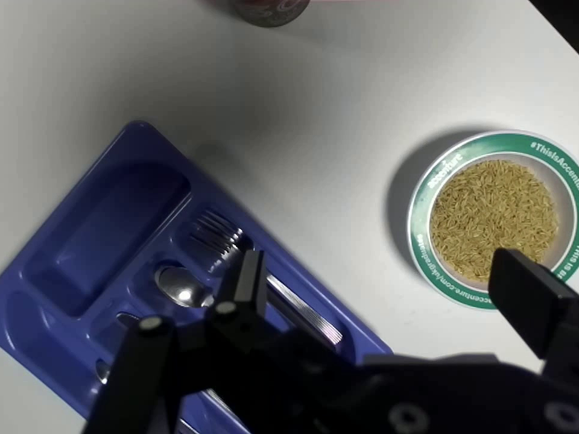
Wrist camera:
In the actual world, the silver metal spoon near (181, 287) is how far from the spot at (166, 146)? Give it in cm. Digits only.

14.5

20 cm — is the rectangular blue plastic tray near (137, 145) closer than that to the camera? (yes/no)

no

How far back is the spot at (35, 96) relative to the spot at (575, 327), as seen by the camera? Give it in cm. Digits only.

33.6

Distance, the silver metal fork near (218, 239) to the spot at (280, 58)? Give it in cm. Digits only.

19.1

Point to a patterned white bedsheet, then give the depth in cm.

no patterned white bedsheet in view

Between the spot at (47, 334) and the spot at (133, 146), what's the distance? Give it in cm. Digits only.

24.8

